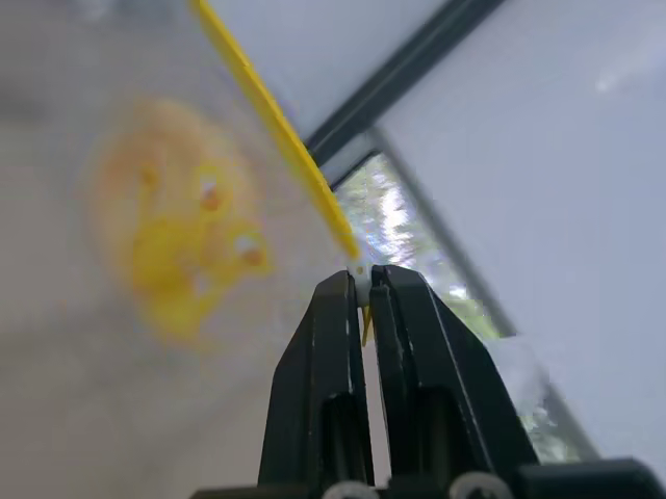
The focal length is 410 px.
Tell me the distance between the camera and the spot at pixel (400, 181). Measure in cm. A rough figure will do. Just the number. 76
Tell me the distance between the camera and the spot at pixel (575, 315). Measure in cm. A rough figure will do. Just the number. 64
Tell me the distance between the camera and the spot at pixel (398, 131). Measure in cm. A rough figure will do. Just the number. 75
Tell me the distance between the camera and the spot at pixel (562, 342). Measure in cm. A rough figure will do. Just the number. 66
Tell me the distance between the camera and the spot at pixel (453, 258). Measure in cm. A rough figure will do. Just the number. 73
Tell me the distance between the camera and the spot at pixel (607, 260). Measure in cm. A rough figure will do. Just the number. 62
